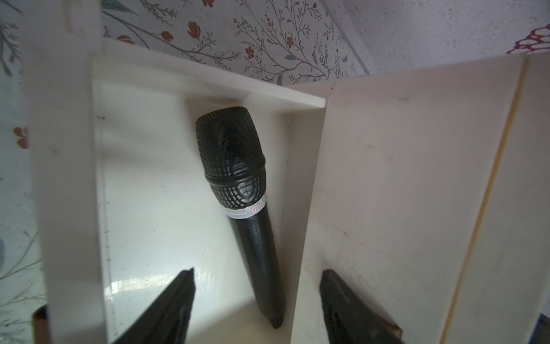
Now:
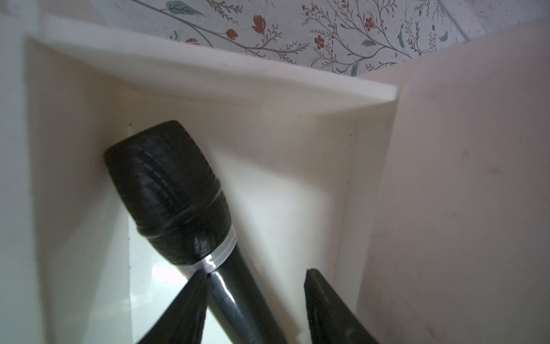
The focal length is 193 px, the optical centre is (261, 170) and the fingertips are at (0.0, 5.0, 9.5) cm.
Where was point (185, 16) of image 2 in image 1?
[116, 12]
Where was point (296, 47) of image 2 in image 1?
[230, 55]
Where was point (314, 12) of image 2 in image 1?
[244, 26]
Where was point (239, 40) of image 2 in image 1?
[175, 43]
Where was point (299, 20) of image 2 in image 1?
[231, 31]
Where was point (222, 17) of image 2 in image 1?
[156, 18]
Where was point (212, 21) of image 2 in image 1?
[146, 21]
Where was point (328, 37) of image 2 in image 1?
[257, 49]
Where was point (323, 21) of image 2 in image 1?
[252, 35]
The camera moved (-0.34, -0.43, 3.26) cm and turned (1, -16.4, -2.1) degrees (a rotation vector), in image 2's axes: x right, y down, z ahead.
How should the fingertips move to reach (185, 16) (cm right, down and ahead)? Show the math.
Match in image 1: (116, 12)
Lens distortion: small
Corrected for the turn = (116, 12) rotated by (-1, 16.4, 2.1) degrees = (195, 36)
Disparity in y = 36 - 16 = 20 px
Pixels from centre = 36 - 170 = -134 px
Depth = (focal length * move down - pixels from centre * move ahead) / disparity = (193 * (-0.43) - (-134) * 3.26) / 20 = (-82.99 - (-436.84)) / 20 = 353.85 / 20 = 17.7 cm
Right of the camera ≈ -7.0 cm
Down from the camera ≈ -13.3 cm
Offset = (right, down, depth) - fingertips = (-7.0, -13.3, 17.7) - (0.0, 5.0, 9.5) = (-7.0, -18.3, 8.2) cm
Would the fingertips close on that exact spot? no
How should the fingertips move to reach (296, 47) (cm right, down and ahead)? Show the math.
Match in image 1: (230, 55)
Lens distortion: small
Corrected for the turn = (230, 55) rotated by (-1, 16.4, 2.1) degrees = (290, 60)
Disparity in y = 60 - 47 = 13 px
Pixels from centre = 60 - 170 = -110 px
Depth = (focal length * move down - pixels from centre * move ahead) / disparity = (193 * (-0.43) - (-110) * 3.26) / 13 = (-82.99 - (-358.6)) / 13 = 275.61 / 13 = 21.2 cm
Right of the camera ≈ 3.9 cm
Down from the camera ≈ -12.7 cm
Offset = (right, down, depth) - fingertips = (3.9, -12.7, 21.2) - (0.0, 5.0, 9.5) = (3.9, -17.7, 11.7) cm
Would the fingertips close on that exact spot? no
